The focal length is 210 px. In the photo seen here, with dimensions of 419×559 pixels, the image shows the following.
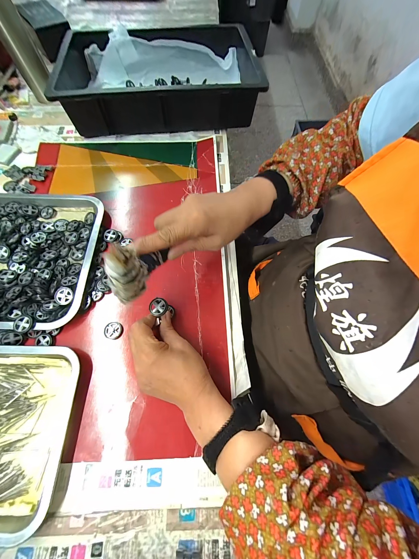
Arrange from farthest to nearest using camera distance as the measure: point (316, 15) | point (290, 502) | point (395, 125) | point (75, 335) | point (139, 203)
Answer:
point (316, 15)
point (139, 203)
point (75, 335)
point (395, 125)
point (290, 502)

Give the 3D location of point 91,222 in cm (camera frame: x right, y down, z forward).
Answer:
(-23.2, -11.1, 40.9)

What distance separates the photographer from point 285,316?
29.8cm

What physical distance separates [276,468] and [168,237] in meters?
0.246

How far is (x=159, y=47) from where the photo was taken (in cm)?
51.3

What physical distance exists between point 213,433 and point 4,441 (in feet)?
0.968

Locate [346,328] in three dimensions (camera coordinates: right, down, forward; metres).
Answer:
(0.129, 0.046, 0.197)

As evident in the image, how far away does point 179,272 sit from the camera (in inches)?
14.82

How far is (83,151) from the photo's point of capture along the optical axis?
484 millimetres

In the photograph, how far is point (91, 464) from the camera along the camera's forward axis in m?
0.275

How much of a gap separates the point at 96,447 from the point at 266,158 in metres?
1.483

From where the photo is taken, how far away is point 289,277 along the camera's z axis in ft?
1.077

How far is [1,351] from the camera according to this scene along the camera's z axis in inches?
12.14

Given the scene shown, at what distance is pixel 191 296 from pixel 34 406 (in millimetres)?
274

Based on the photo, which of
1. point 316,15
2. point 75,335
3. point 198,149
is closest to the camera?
point 75,335

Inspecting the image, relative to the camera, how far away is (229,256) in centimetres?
38.4

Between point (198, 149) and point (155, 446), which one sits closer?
point (155, 446)

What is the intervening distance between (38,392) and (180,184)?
0.439 meters

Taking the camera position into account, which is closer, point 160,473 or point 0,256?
point 160,473

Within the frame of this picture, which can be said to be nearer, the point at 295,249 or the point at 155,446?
the point at 155,446

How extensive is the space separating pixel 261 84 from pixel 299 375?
20.90 inches

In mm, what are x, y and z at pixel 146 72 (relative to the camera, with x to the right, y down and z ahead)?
(-169, -551, 556)

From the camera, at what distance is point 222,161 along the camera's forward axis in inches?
18.71
